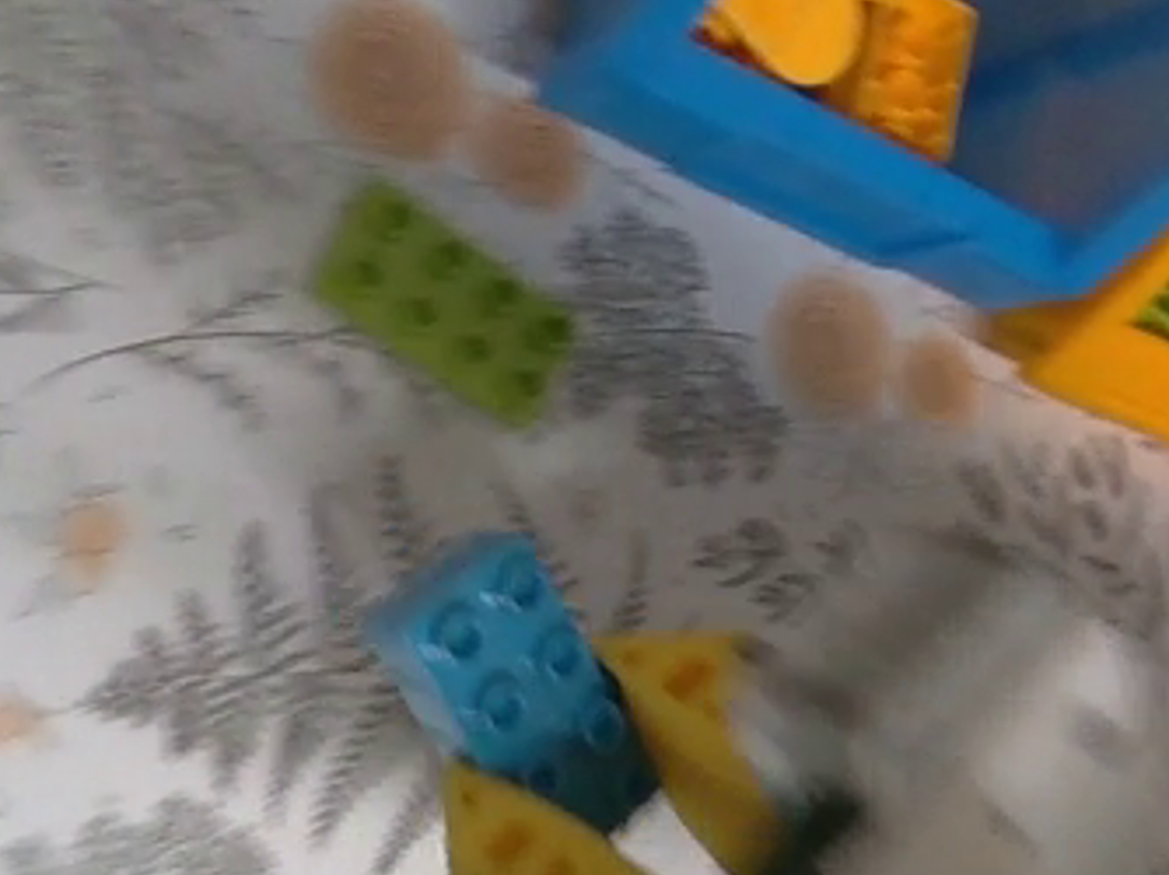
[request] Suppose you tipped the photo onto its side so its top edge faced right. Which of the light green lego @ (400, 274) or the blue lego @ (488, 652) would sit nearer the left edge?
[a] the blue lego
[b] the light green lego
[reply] a
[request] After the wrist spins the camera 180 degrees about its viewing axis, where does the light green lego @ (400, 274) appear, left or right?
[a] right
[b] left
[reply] a
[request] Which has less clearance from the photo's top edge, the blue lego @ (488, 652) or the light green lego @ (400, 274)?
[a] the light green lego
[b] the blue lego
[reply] a
